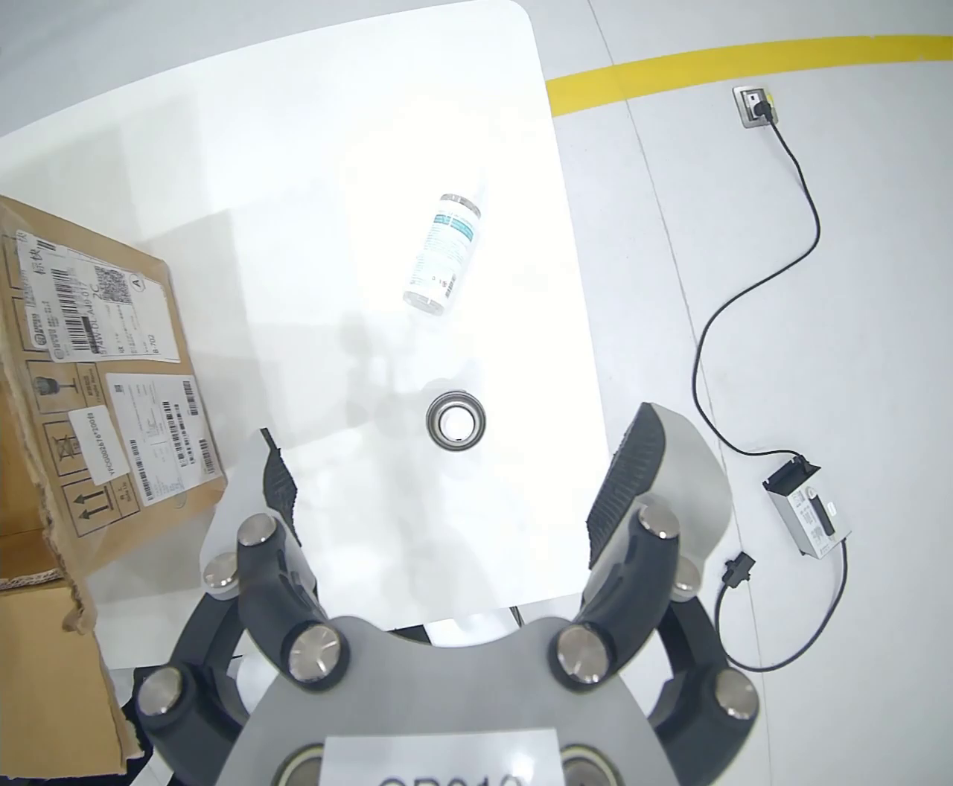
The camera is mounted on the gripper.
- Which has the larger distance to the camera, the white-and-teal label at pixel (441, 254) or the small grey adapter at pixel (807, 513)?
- The small grey adapter
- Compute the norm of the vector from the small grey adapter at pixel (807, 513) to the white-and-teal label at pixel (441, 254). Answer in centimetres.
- Roughly 120.8 centimetres
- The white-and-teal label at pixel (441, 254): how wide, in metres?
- Roughly 0.040 metres
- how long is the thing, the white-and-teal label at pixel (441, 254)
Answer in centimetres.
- Roughly 8.8 centimetres
